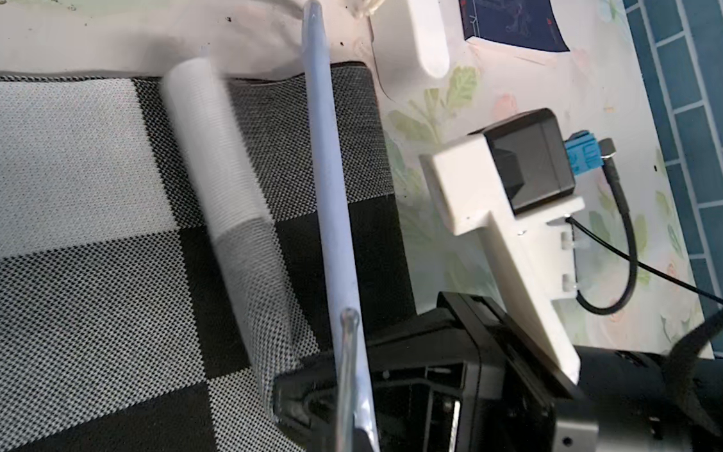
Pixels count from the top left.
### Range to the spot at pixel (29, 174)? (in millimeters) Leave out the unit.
186

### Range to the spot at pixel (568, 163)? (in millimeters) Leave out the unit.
180

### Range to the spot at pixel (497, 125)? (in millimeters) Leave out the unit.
178

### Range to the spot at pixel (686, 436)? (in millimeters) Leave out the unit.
172

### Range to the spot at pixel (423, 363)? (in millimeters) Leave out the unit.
173

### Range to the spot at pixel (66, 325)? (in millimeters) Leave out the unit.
188

